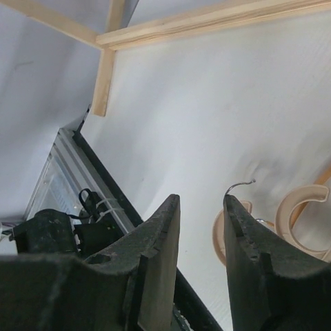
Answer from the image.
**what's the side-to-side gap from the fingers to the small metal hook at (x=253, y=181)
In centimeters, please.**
right 6.1 cm

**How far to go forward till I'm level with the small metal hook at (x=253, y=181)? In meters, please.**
0.135 m

